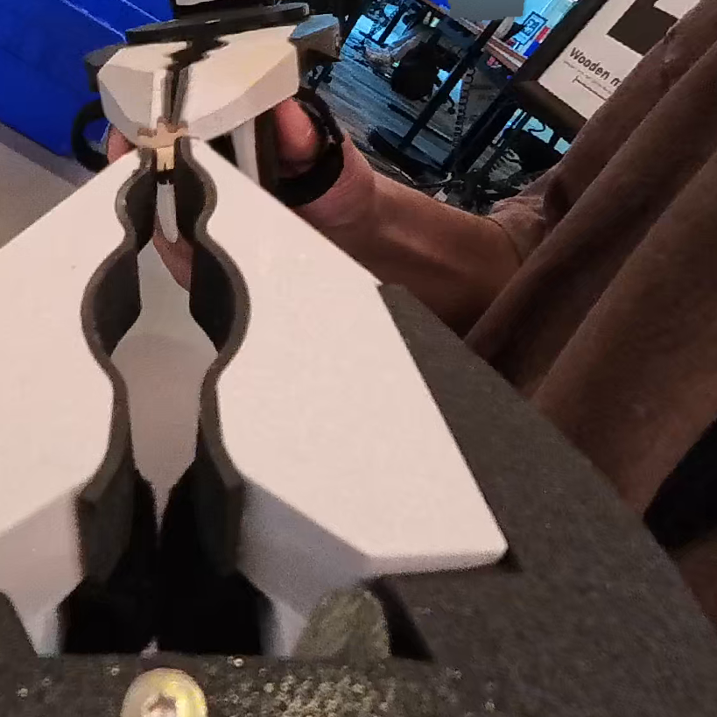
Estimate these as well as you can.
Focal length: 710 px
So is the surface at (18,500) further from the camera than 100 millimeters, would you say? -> No
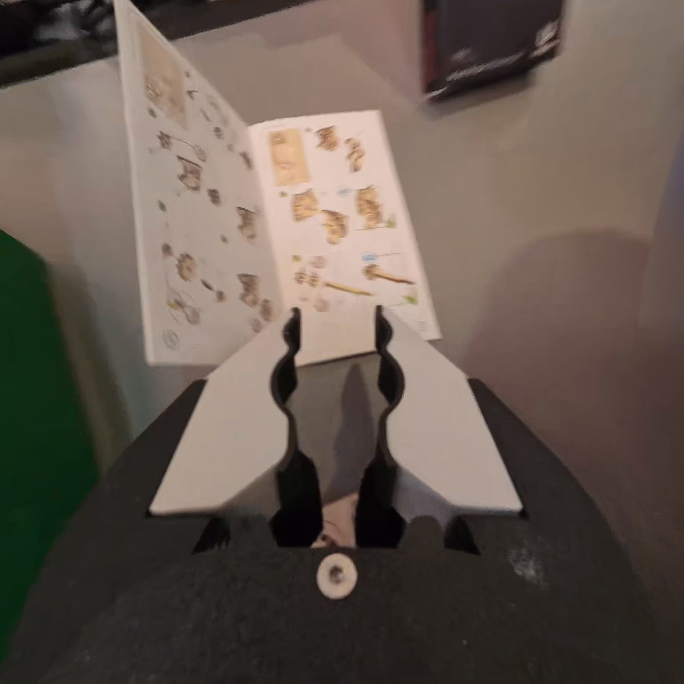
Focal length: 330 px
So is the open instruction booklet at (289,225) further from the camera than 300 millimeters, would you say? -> No
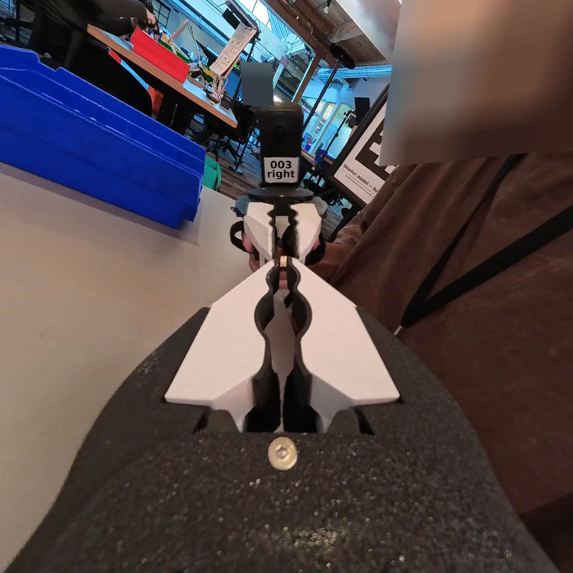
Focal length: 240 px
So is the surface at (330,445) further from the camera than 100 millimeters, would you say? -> No
